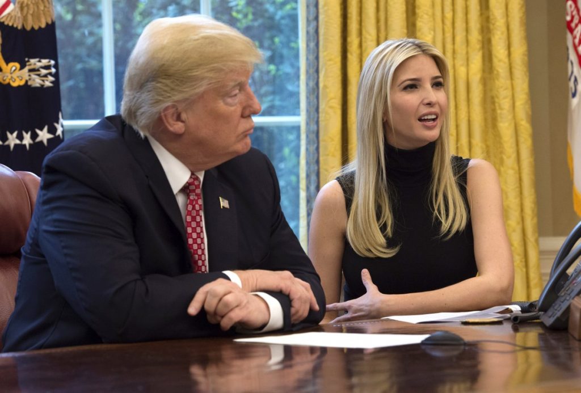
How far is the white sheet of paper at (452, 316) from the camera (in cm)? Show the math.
Opposite edges: (384, 318), (519, 306)
Actual size: about 19.7 cm
Size in the image = sqrt((519 - 384)^2 + (318 - 306)^2) = 136 px
Focal length: about 1330 px
Distance from the camera = focal length * actual size / size in the image = 1330 * 19.7 / 136 = 192.7 cm
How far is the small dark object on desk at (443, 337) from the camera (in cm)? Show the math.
Opposite edges: (420, 341), (465, 342)
Actual size: about 5.4 cm
Size in the image = sqrt((465 - 420)^2 + (342 - 341)^2) = 45 px
Distance from the camera = focal length * actual size / size in the image = 1330 * 5.4 / 45 = 159.6 cm
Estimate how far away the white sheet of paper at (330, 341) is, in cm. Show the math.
Opposite edges: (237, 338), (421, 342)
Actual size: about 23.2 cm
Size in the image = sqrt((421 - 237)^2 + (342 - 338)^2) = 184 px
Distance from the camera = focal length * actual size / size in the image = 1330 * 23.2 / 184 = 167.7 cm
